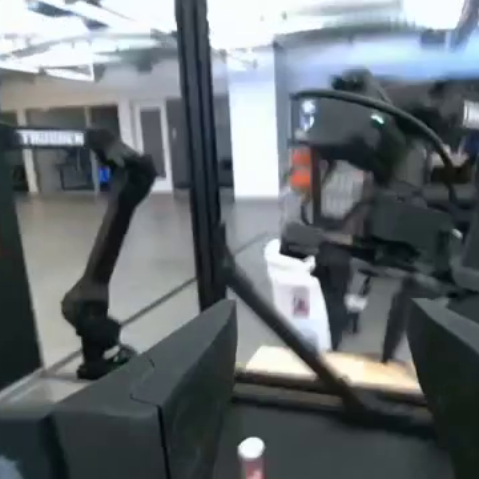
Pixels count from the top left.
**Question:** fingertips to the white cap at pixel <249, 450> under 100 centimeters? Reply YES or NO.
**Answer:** YES.

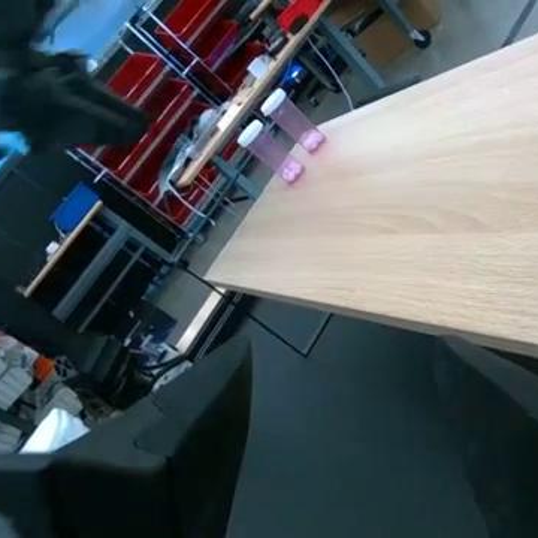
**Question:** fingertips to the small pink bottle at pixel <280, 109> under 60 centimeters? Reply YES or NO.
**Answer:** YES.

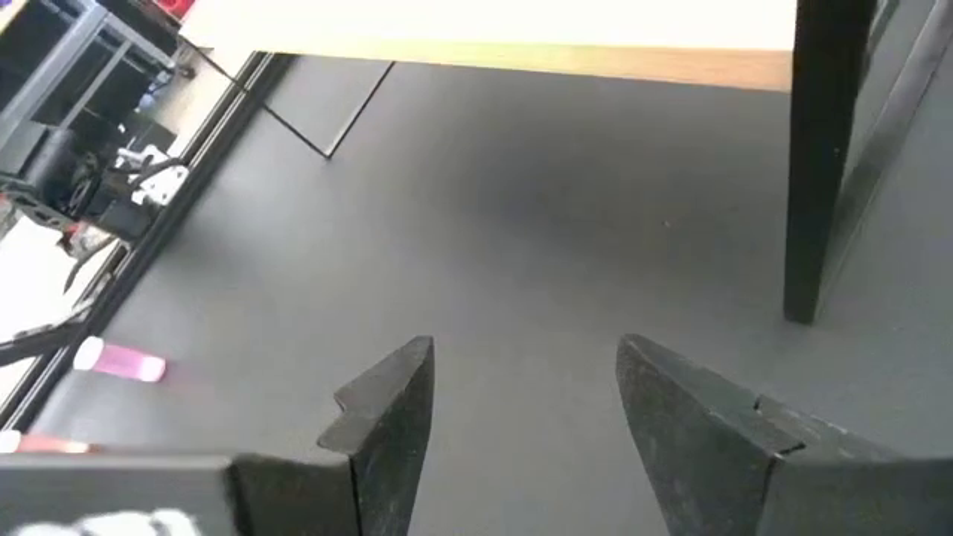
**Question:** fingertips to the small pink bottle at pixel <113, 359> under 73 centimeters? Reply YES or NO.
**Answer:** YES.

